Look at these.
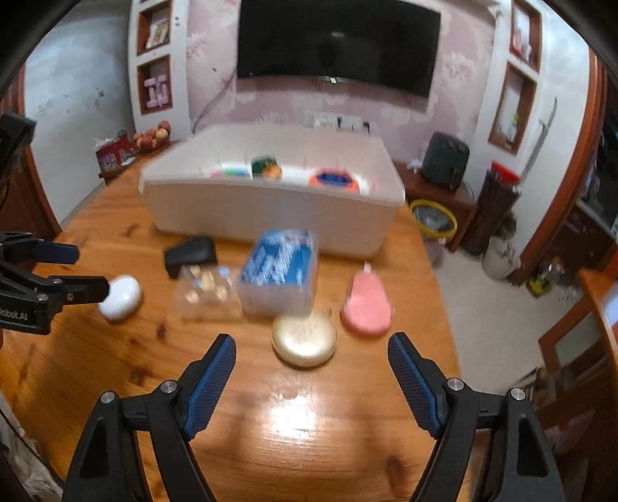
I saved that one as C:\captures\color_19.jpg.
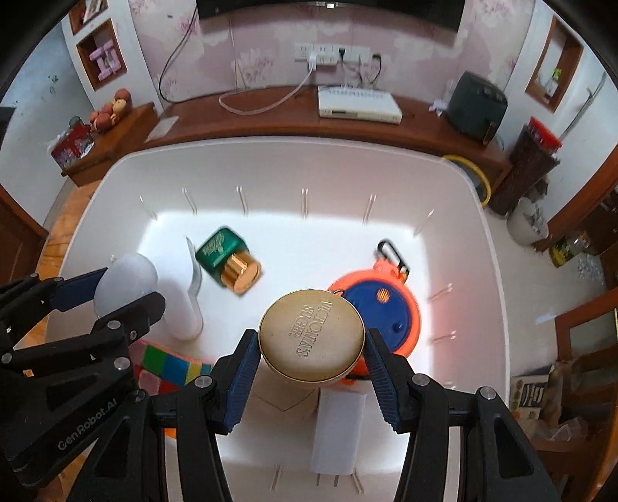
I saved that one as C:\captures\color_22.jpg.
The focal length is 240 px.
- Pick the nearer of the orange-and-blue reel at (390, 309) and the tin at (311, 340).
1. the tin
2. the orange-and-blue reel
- 1
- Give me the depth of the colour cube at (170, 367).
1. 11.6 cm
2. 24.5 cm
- 1
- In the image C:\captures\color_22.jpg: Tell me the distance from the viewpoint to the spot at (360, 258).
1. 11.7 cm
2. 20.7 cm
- 2
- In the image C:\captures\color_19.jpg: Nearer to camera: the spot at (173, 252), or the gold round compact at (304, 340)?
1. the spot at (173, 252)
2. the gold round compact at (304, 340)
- 2
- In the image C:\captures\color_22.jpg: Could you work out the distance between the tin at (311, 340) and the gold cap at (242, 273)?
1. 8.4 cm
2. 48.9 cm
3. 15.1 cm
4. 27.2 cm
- 1
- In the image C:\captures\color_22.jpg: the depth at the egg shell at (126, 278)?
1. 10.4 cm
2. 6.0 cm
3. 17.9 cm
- 1
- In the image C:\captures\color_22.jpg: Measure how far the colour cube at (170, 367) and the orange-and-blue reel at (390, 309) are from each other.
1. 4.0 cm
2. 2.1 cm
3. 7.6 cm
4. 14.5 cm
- 4
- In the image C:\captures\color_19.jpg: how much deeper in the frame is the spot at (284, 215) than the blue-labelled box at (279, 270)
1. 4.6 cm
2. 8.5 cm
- 1
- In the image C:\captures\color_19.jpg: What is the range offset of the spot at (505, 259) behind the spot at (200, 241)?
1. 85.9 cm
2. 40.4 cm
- 1
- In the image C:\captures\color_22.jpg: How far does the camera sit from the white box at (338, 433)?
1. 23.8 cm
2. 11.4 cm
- 2
